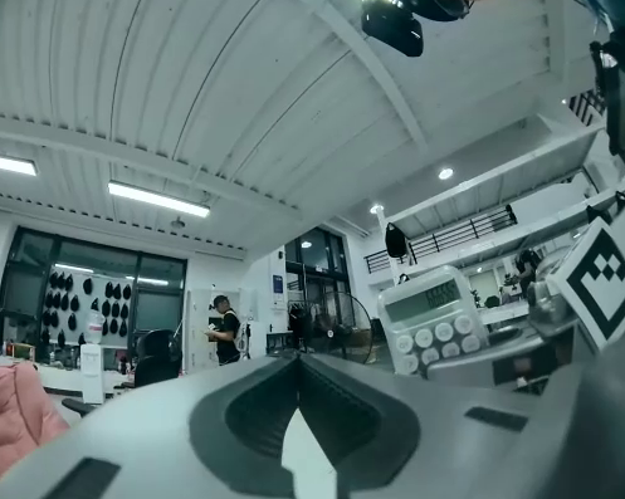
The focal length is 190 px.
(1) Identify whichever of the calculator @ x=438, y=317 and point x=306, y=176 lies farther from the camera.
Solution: point x=306, y=176
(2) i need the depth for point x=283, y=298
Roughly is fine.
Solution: 4.6 meters
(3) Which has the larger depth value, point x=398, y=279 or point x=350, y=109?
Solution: point x=350, y=109
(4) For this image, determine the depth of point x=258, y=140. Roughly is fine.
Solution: 1.8 meters
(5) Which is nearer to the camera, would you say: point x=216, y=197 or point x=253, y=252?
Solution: point x=216, y=197
